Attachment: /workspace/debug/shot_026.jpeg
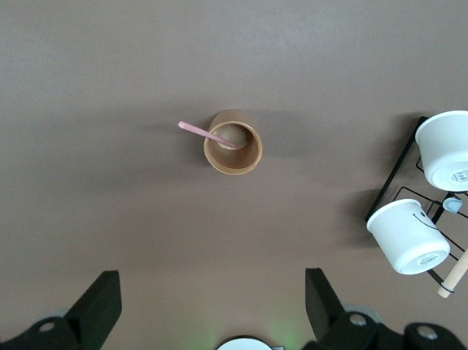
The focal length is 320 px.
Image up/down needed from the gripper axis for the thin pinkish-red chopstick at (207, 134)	Up
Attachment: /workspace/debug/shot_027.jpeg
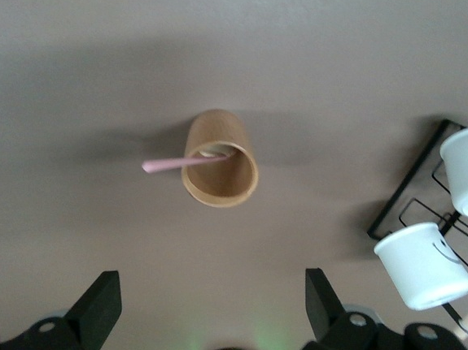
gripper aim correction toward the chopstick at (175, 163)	4.2 cm left, 4.2 cm up
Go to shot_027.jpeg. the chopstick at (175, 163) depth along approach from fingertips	12.9 cm
